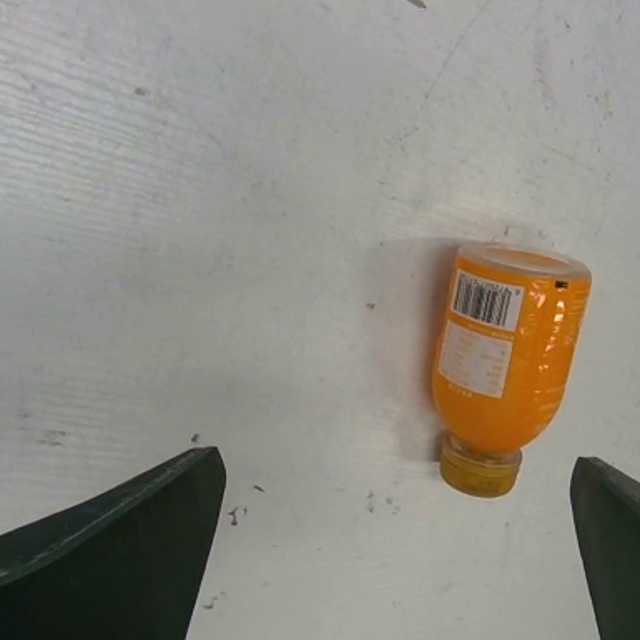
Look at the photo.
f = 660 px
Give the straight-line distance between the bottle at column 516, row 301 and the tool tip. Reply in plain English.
14.3 centimeters in a straight line.
